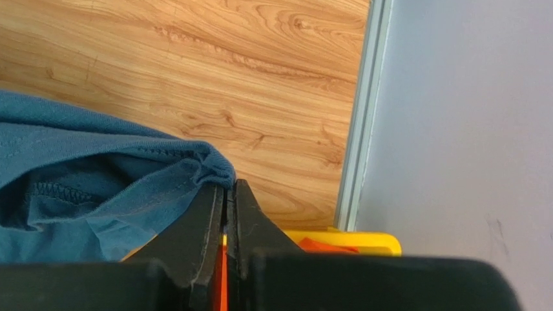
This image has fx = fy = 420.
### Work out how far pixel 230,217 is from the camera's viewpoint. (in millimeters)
About 107 mm.

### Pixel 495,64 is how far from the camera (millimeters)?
About 413 mm.

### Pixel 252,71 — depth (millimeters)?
About 404 mm.

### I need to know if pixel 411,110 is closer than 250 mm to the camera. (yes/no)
No.

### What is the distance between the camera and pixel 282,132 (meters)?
About 0.424 m.

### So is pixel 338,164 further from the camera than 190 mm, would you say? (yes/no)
Yes.

